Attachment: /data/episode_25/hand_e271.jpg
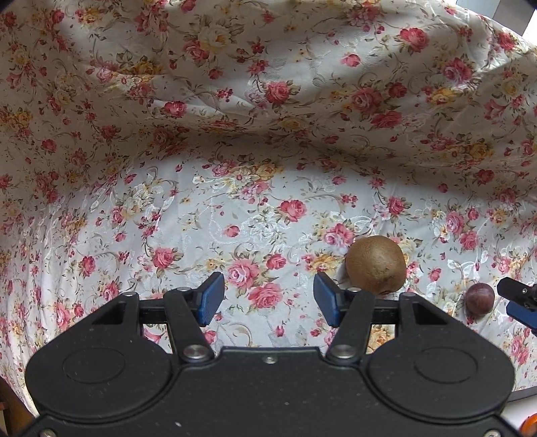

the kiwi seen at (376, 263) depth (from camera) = 0.186 metres.
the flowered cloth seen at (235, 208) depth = 0.251 metres.
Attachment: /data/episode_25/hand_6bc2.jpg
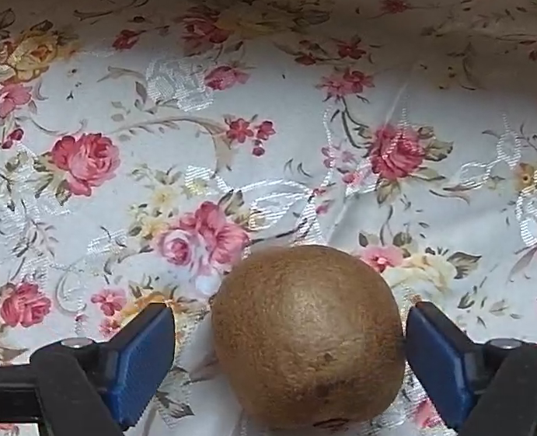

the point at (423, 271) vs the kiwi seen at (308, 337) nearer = The kiwi seen at (308, 337).
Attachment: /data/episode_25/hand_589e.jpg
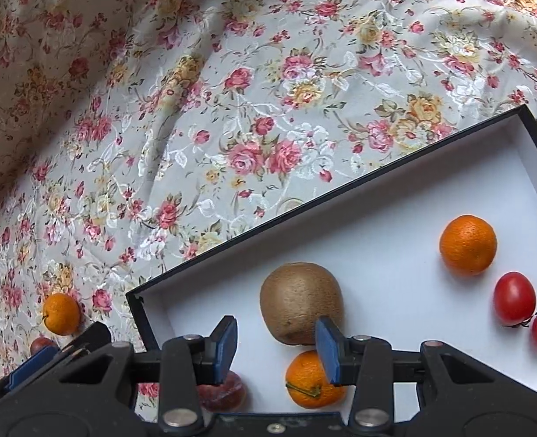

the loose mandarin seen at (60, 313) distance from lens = 0.257 metres.
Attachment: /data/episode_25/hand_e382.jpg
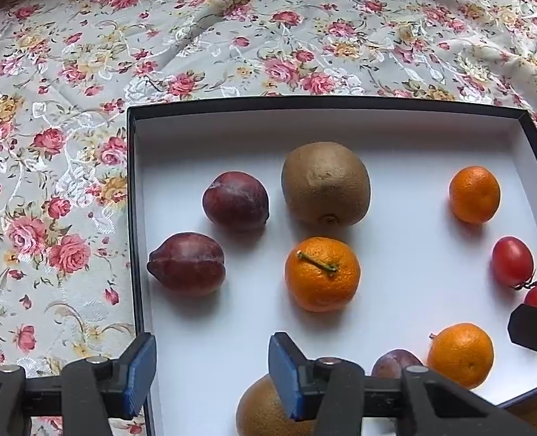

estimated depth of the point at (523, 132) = 0.300 metres.
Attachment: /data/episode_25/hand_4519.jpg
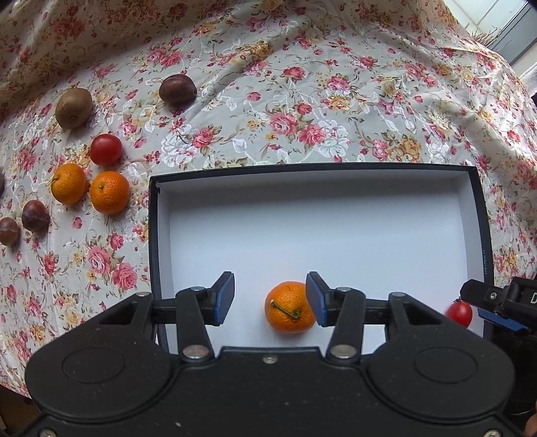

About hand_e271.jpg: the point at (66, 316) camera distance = 0.203 metres.
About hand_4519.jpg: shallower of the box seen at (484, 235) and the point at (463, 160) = The box seen at (484, 235).
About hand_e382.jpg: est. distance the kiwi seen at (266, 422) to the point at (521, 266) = 0.208 metres.
